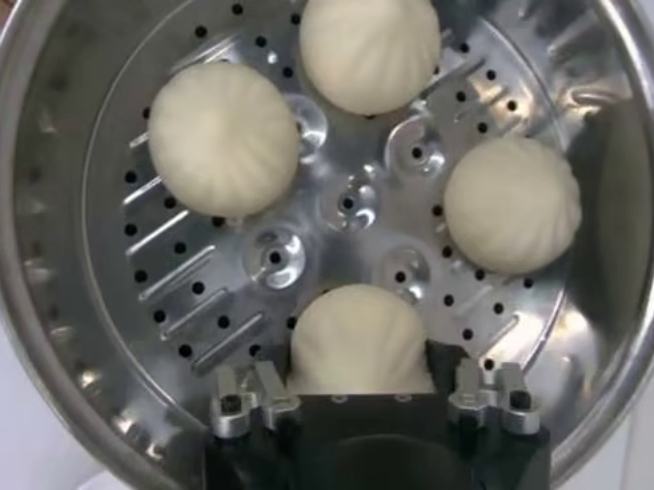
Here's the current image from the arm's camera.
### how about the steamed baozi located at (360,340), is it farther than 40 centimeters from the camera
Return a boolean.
false

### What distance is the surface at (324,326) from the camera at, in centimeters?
Around 23.1 centimeters.

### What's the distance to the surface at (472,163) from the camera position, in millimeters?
That's 231 millimeters.

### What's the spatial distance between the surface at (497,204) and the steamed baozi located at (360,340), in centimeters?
Straight line: 9.8 centimeters.

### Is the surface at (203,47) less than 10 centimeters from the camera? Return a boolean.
false

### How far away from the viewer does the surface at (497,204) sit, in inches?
About 8.6 inches.

